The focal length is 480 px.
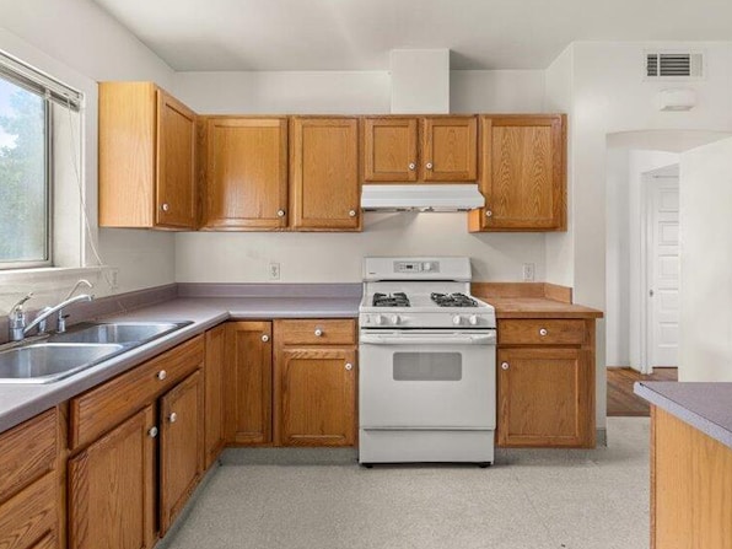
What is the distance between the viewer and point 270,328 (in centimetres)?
276

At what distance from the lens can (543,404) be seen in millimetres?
2735

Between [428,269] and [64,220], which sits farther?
[428,269]

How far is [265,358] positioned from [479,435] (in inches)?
50.5

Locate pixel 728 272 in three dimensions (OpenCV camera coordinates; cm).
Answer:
(231, -2, 303)

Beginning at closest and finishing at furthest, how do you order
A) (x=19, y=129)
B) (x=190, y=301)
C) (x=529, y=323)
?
1. (x=19, y=129)
2. (x=529, y=323)
3. (x=190, y=301)

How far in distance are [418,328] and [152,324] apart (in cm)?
136

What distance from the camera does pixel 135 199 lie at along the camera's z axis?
2.50m

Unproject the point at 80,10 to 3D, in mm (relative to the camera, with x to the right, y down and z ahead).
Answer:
(-1411, -1306, 2398)

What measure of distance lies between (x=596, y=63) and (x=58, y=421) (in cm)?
329

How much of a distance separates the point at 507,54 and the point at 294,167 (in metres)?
1.59

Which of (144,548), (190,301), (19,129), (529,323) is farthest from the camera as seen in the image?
(190,301)

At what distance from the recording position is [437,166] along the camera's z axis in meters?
3.05

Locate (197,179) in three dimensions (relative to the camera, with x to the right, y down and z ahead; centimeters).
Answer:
(-107, -60, 307)

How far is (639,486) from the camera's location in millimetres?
2506

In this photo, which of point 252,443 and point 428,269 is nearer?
point 252,443

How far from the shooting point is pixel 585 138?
9.78ft

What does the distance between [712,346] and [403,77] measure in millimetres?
2727

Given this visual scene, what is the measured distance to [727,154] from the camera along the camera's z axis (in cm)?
307

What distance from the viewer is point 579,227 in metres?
2.98

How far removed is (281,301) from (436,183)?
1.28 meters

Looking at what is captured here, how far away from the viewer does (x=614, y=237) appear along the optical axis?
504cm

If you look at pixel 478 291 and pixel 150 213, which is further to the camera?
pixel 478 291
